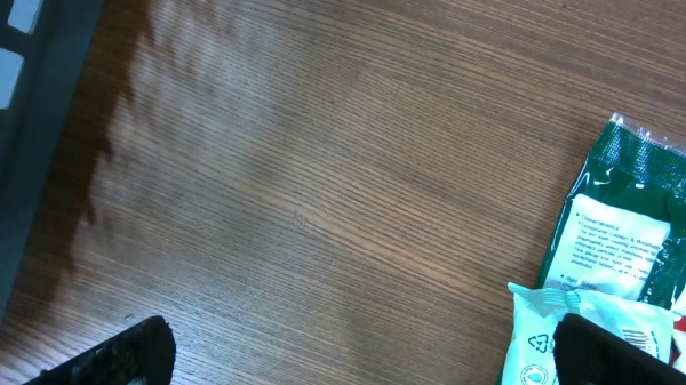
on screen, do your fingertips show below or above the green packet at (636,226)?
below

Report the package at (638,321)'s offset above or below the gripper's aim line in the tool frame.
down 6 cm

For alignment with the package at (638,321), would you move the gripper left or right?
right

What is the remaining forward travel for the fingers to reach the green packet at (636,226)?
10 cm

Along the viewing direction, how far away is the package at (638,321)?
18 cm

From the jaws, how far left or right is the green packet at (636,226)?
right 15 cm

